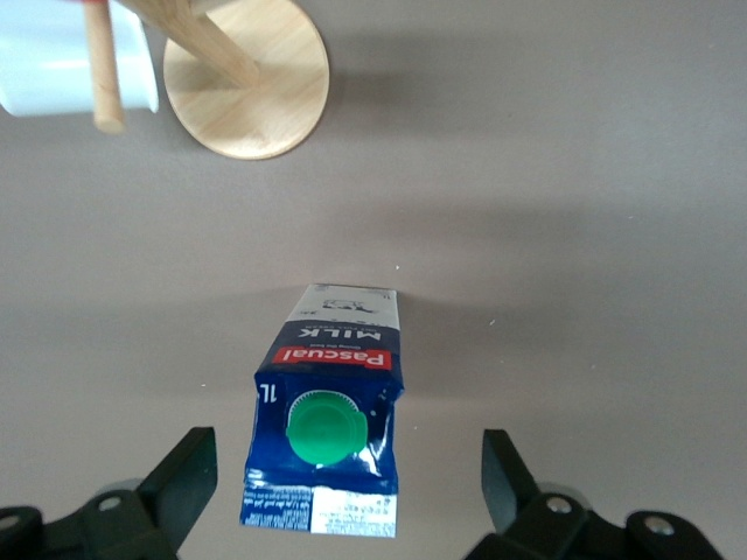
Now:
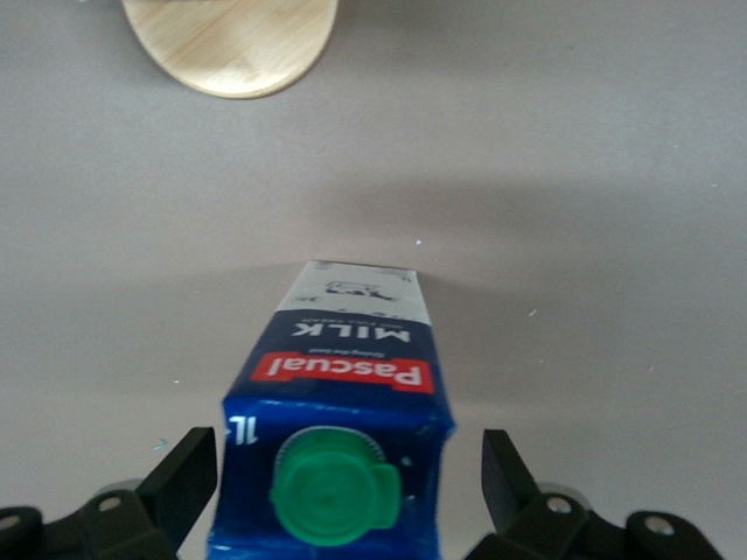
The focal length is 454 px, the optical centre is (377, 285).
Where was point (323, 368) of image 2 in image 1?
[319, 355]
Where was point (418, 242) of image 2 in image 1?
[397, 267]
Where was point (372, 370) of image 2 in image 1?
[352, 356]
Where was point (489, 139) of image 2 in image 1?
[450, 186]
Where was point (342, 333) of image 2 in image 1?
[333, 334]
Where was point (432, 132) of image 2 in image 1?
[405, 181]
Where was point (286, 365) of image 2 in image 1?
[294, 354]
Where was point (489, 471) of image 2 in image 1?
on the gripper
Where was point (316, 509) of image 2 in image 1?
[315, 440]
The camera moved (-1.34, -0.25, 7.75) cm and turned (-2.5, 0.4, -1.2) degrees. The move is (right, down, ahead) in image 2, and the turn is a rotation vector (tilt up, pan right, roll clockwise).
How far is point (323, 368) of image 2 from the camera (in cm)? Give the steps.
In image 1: (319, 355)
Lens distortion: small
With the camera's turn undone = (319, 355) rotated by (2.5, -0.4, 1.2) degrees = (315, 334)
Disparity in y = 334 - 368 = -34 px
Pixels from centre = 334 - 285 = 49 px
Depth = (focal length * move down - pixels from centre * move ahead) / disparity = (454 * (-0.25) - 49 * 7.75) / (-34) = (-113.5 - 379.75) / (-34) = -493.25 / (-34) = 14.5 cm
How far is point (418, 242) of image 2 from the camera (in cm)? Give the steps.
In image 1: (397, 267)
Lens distortion: small
With the camera's turn undone = (397, 267) rotated by (2.5, -0.4, 1.2) degrees = (394, 248)
Disparity in x = 394 - 418 = -24 px
Pixels from centre = 394 - 377 = 17 px
Depth = (focal length * move right - pixels from centre * move ahead) / disparity = (454 * (-1.34) - 17 * 7.75) / (-24) = (-608.36 - 131.75) / (-24) = -740.11 / (-24) = 30.8 cm
